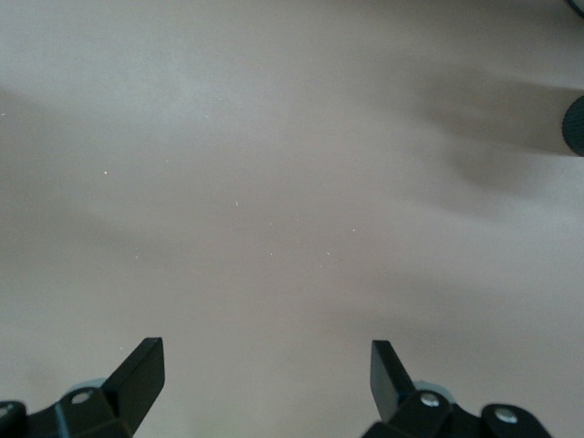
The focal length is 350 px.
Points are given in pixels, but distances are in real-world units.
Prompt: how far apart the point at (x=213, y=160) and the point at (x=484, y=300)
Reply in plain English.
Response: My estimate is 20 inches.

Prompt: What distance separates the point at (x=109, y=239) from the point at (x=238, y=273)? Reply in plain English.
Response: It's about 9 inches.

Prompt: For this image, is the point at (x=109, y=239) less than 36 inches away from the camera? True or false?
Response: true

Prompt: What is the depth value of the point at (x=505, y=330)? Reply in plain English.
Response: Maybe 23 inches.

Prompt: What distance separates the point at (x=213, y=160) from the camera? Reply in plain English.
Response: About 22 inches from the camera.

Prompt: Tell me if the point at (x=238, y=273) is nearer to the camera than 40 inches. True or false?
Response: true

